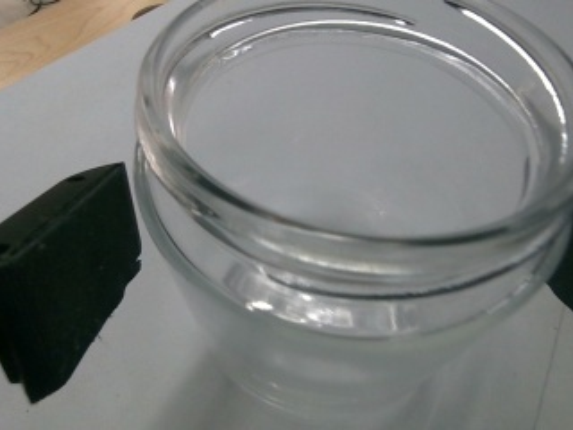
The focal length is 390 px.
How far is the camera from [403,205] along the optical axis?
0.177m

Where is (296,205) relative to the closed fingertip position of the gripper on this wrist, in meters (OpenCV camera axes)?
(-0.006, 0.000, 0.067)

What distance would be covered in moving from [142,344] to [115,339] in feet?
0.034

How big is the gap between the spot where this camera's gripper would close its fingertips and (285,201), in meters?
0.068

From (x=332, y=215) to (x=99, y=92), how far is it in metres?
0.155

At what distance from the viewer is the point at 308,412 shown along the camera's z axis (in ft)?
0.375

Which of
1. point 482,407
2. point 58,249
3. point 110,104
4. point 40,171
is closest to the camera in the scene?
point 58,249

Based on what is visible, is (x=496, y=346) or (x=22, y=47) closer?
(x=496, y=346)

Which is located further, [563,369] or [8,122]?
[8,122]

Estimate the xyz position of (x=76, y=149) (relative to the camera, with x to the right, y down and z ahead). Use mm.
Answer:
(-106, -33, 201)

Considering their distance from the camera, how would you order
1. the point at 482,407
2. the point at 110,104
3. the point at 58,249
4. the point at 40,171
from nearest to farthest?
1. the point at 58,249
2. the point at 482,407
3. the point at 40,171
4. the point at 110,104

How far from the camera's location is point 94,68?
0.787 ft

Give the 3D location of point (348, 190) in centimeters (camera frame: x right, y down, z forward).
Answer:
(2.9, -1.1, 18.0)

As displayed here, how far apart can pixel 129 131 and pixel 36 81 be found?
0.074 m

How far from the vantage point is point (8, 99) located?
0.222 metres

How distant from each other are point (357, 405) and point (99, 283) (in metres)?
0.082

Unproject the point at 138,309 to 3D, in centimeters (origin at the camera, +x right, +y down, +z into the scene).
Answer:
(-5.6, 3.6, 15.2)

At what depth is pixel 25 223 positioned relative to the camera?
65mm

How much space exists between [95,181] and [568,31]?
34.7 centimetres

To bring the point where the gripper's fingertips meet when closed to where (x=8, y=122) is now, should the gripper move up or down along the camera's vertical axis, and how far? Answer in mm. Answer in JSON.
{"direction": "up", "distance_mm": 44}

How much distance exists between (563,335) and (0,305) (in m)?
0.174

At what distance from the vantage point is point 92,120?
0.699 ft

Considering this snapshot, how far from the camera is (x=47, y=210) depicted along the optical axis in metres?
0.068

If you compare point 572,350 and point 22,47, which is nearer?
point 572,350

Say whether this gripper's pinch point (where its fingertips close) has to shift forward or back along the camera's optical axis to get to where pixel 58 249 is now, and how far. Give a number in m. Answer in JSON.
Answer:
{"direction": "back", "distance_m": 0.042}

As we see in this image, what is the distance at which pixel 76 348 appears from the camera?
0.229ft

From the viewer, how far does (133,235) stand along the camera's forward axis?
0.277ft
